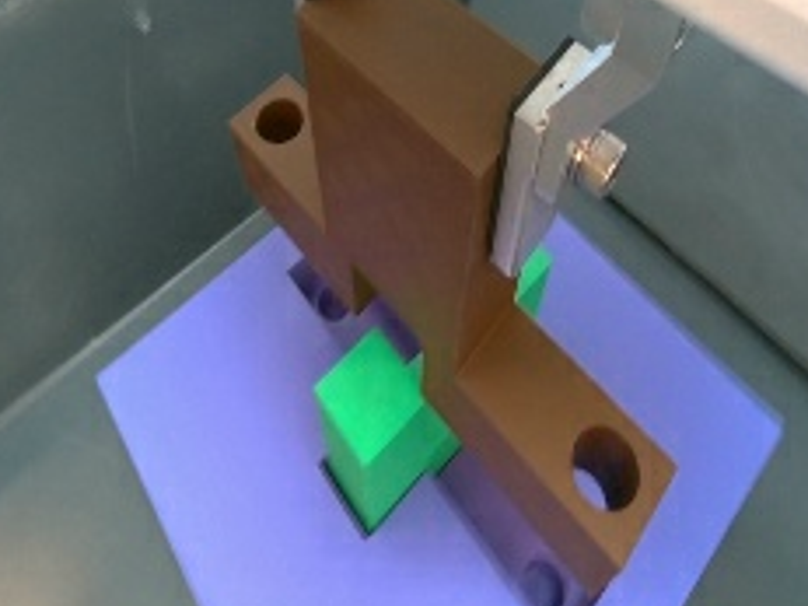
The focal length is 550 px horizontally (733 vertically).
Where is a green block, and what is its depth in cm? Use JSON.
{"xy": [379, 411], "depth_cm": 19.5}
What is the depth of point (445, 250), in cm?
13.1
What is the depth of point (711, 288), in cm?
34.6
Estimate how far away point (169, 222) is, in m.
0.34
